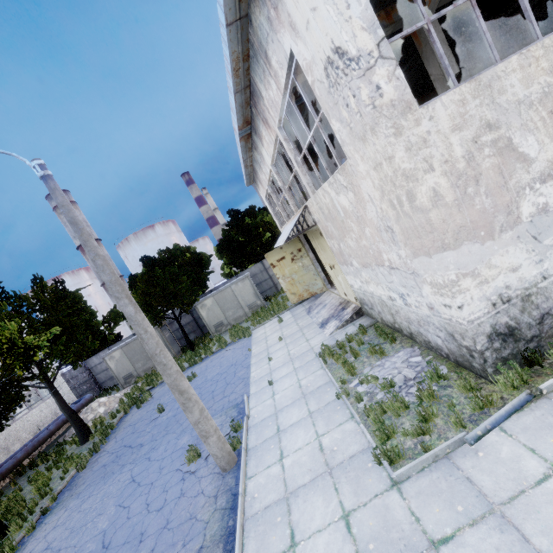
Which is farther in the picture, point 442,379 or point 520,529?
point 442,379

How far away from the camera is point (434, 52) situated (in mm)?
7742

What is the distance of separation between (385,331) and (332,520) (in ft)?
20.3

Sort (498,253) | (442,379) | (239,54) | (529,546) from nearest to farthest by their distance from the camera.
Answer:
(529,546) → (498,253) → (442,379) → (239,54)

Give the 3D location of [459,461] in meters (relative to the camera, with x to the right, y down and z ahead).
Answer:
(2.98, 3.02, 4.51)

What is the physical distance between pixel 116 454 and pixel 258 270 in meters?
18.7

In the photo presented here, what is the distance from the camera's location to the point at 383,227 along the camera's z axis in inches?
249

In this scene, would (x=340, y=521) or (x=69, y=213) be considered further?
(x=69, y=213)

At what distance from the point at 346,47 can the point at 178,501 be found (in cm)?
1072

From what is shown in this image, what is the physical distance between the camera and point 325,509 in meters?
4.95

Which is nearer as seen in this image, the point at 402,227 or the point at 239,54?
the point at 402,227

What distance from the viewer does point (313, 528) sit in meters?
4.75

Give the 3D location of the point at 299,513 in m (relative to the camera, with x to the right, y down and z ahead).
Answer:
(0.42, 4.40, 5.12)

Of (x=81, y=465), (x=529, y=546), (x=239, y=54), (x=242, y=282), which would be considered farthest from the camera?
(x=242, y=282)

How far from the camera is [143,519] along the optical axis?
23.7 feet

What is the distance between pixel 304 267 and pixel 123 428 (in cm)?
1341

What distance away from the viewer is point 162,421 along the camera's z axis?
504 inches

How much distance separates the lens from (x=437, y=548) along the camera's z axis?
12.0ft

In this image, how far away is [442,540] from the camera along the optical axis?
3.71 metres

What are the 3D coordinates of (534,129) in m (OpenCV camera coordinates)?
(4.78, -2.73, 5.12)

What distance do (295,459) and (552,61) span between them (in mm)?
9457

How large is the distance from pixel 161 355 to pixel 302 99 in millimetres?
13512

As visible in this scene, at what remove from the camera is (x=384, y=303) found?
8.88m
